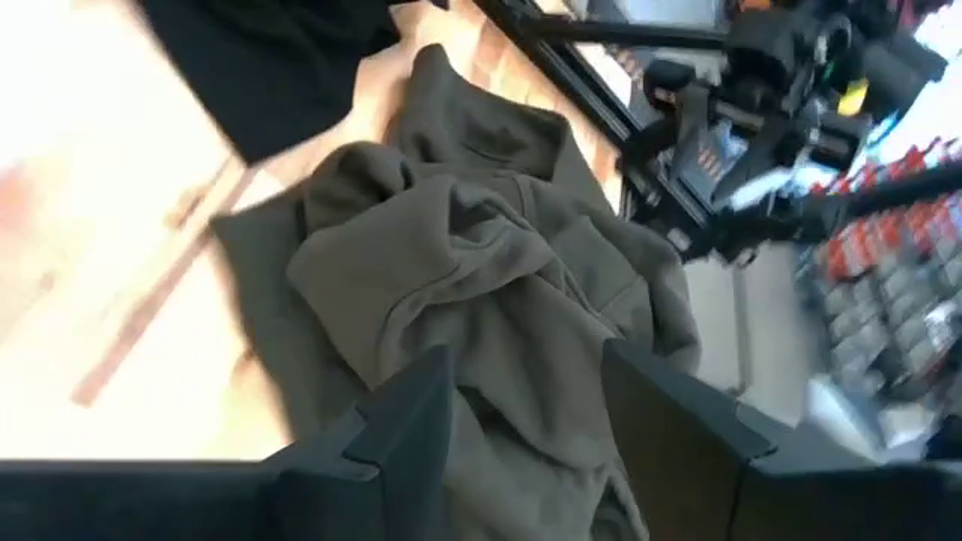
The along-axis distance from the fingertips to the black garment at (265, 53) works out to 28.3 cm.
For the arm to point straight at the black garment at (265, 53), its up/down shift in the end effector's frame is 8.7 cm up.
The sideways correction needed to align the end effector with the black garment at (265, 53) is 16.9 cm to the left.
